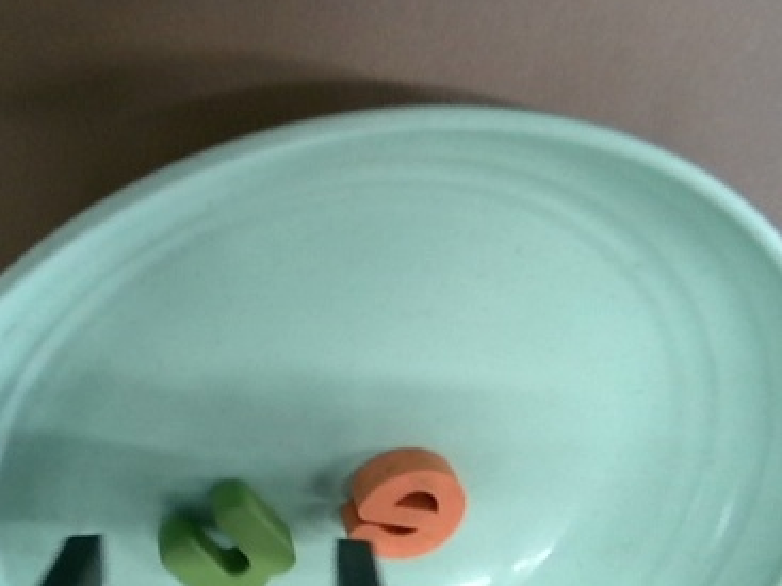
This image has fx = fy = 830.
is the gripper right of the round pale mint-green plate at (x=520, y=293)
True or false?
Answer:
False
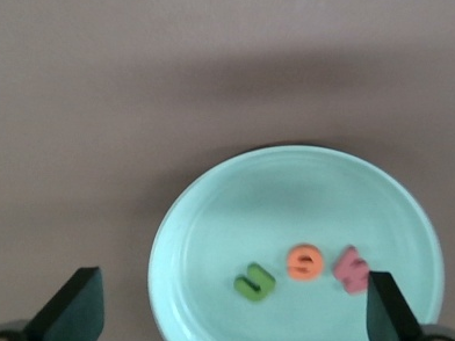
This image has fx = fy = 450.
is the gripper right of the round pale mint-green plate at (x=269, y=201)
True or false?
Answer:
False
